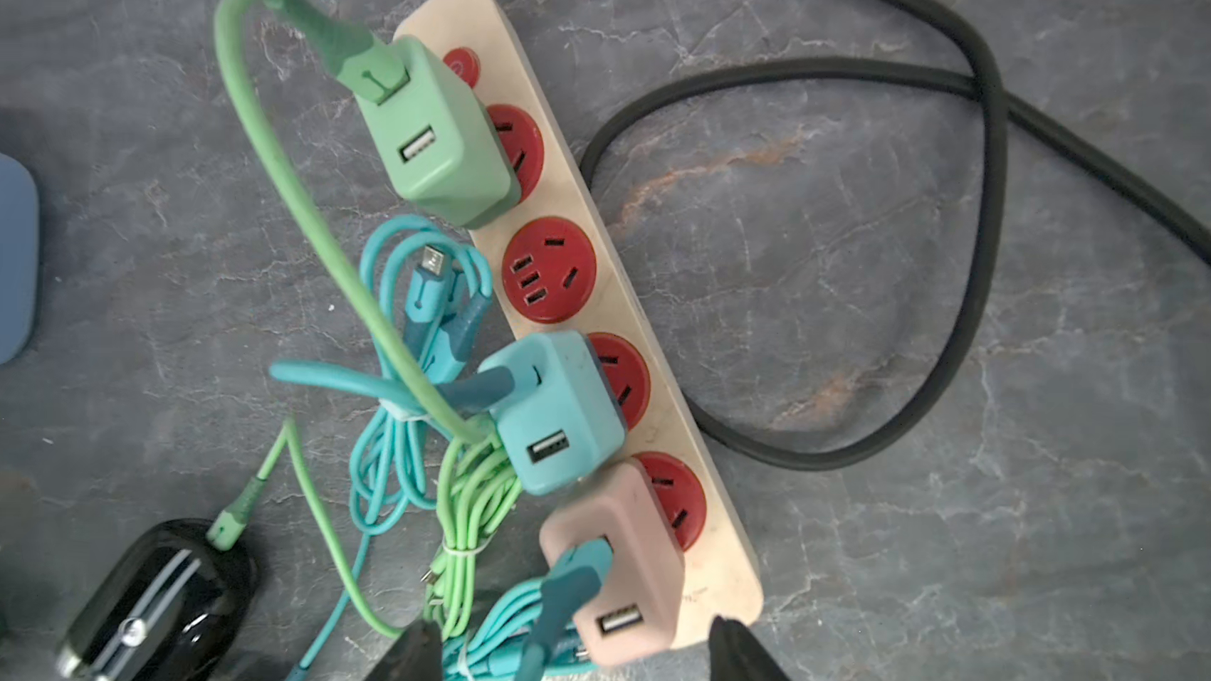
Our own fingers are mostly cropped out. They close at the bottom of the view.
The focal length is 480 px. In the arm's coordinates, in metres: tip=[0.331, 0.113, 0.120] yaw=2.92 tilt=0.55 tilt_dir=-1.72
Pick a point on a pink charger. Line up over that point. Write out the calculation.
Pink charger: pixel (618, 561)
Where the gripper would land: (580, 629)
Gap right in the image ≈ 0.009 m
Gap up in the image ≈ 0.007 m
Image right, in the arm's axes = (cos(yaw), sin(yaw)) = (cos(2.92), sin(2.92)) = (-0.976, 0.220)
Image up, in the arm's axes = (-sin(yaw), cos(yaw)) = (-0.220, -0.976)
Move = gap right × image right + gap up × image up = 0.009 × (-0.976, 0.220) + 0.007 × (-0.220, -0.976) = (-0.010, -0.005) m
New position = tip + move = (0.331, 0.113) + (-0.010, -0.005) = (0.321, 0.108) m
Length of the move = √((-0.010)² + (-0.005)²) = 0.011 m
Lined up before the move (within 0.02 m)? 0.011 < 0.02, so yes
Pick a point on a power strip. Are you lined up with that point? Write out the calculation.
Power strip: pixel (725, 583)
Where the gripper would land: (580, 629)
Gap right in the image ≈ 0.048 m
Gap up in the image ≈ -0.013 m (measured parallel to the ground, though from here the point appears above the landing spot)
Image right, in the arm's axes = (cos(yaw), sin(yaw)) = (cos(2.92), sin(2.92)) = (-0.976, 0.220)
Image up, in the arm's axes = (-sin(yaw), cos(yaw)) = (-0.220, -0.976)
Move = gap right × image right + gap up × image up = 0.048 × (-0.976, 0.220) + (-0.013) × (-0.220, -0.976) = (-0.044, 0.023) m
New position = tip + move = (0.331, 0.113) + (-0.044, 0.023) = (0.287, 0.136) m
Length of the move = √((-0.044)² + 0.023²) = 0.050 m
Lined up (within 0.02 m)? 0.050 ≥ 0.02, so no
